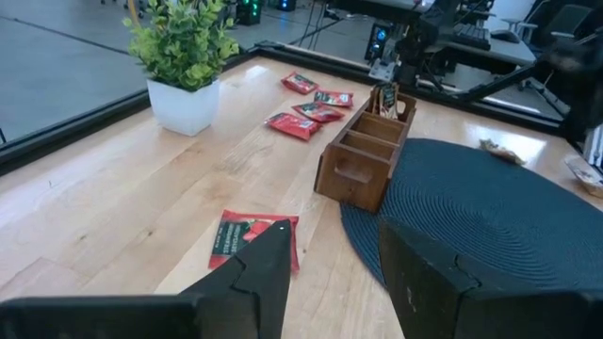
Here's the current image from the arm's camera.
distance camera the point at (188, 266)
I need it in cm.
25.3 cm
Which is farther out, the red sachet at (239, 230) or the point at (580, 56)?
the point at (580, 56)
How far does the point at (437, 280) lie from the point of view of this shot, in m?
0.066 m
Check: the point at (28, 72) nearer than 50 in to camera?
no
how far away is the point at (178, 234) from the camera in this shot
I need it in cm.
27.7 cm
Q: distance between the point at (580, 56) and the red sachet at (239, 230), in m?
0.517 m
